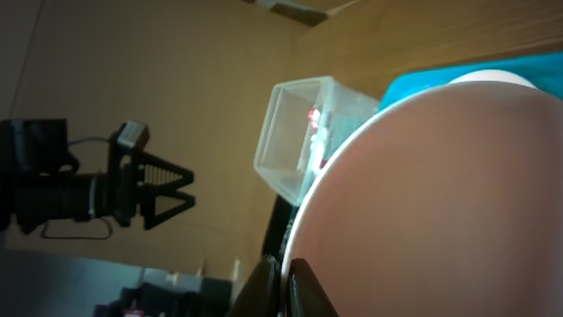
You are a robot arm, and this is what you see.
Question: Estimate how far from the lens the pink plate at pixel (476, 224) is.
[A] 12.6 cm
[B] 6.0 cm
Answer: A

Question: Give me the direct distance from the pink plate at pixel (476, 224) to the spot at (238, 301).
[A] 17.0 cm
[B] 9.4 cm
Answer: B

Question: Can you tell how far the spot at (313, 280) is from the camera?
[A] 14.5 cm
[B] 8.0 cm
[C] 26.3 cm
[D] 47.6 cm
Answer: B

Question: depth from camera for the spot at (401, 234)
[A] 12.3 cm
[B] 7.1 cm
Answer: A

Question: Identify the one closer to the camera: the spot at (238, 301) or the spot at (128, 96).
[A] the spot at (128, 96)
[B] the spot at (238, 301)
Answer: B

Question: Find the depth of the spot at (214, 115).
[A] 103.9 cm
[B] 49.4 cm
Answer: A

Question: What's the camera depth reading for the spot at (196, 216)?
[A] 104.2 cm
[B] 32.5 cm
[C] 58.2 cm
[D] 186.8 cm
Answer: A

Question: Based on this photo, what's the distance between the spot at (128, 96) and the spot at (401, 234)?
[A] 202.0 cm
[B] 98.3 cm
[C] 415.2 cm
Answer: B

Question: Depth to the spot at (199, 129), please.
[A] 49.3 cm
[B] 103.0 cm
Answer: B

